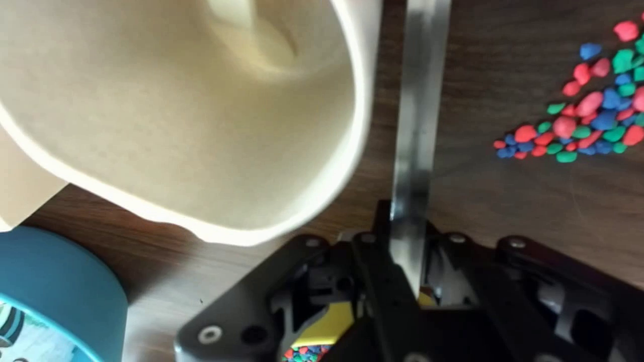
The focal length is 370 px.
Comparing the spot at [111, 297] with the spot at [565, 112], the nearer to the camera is the spot at [565, 112].
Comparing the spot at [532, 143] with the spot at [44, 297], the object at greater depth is the spot at [44, 297].
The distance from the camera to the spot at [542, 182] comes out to 182 mm.
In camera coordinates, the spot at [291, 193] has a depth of 99 mm.
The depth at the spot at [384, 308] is 86 mm.
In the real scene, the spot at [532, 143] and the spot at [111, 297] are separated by 289 mm, point to point.
